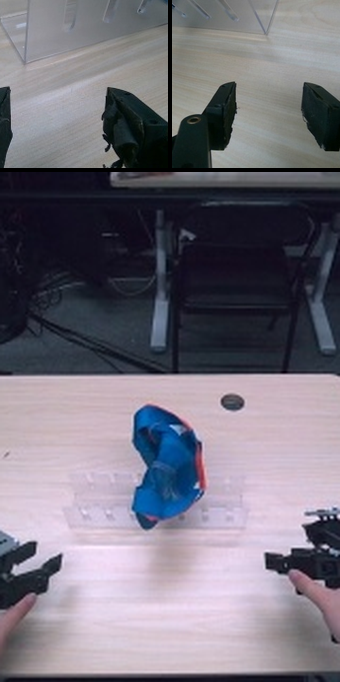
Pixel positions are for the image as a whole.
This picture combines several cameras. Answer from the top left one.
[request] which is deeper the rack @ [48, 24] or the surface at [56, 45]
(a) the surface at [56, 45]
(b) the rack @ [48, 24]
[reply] a
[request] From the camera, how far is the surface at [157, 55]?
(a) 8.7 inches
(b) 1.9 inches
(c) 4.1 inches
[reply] a
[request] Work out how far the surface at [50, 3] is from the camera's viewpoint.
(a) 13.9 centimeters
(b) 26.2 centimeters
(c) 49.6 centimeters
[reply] a
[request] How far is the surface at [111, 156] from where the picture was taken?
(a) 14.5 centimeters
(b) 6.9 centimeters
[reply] a
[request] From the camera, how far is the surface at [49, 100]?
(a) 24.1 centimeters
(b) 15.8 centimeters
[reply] b
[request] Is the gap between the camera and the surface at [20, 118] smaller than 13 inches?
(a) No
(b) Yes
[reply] b
